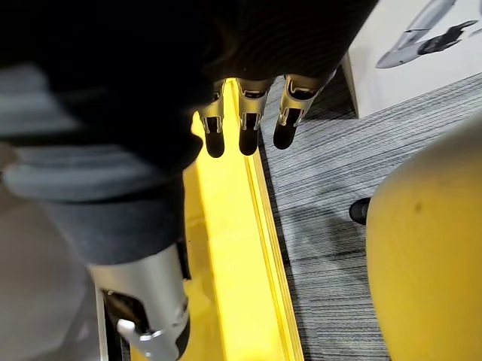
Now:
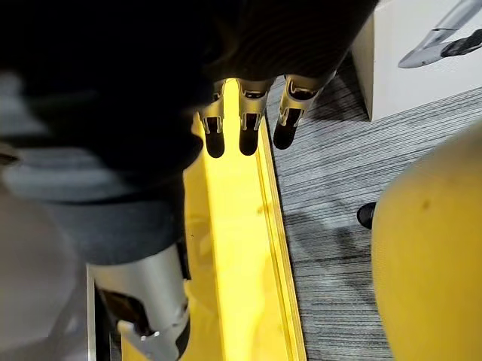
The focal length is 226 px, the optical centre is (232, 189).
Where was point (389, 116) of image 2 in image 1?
[376, 113]
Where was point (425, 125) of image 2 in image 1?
[411, 120]
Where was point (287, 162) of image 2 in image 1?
[279, 163]
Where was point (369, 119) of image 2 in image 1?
[357, 117]
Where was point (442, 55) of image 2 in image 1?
[419, 53]
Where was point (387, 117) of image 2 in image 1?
[374, 114]
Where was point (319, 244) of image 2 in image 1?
[314, 242]
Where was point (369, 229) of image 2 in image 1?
[362, 224]
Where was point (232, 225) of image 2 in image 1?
[226, 229]
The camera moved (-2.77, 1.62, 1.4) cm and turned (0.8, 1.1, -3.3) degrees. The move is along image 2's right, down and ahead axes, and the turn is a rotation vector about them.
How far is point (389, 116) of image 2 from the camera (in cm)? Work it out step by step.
In image 1: (376, 113)
Lens distortion: small
Without the rotation = (376, 113) rotated by (-0.8, -1.1, 3.3) degrees = (373, 126)
Disparity in x = 373 - 389 = -16 px
Pixels from centre = 373 - 232 = 141 px
Depth = (focal length * move right - pixels from centre * move ahead) / disparity = (226 * (-2.77) - 141 * 1.4) / (-16) = (-626.02 - 197.4) / (-16) = -823.42 / (-16) = 51.5 cm
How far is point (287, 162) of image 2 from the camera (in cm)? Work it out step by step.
In image 1: (279, 163)
Lens distortion: small
Without the rotation = (279, 163) rotated by (-0.8, -1.1, 3.3) degrees = (276, 169)
Disparity in x = 276 - 287 = -11 px
Pixels from centre = 276 - 232 = 44 px
Depth = (focal length * move right - pixels from centre * move ahead) / disparity = (226 * (-2.77) - 44 * 1.4) / (-11) = (-626.02 - 61.6) / (-11) = -687.62 / (-11) = 62.5 cm
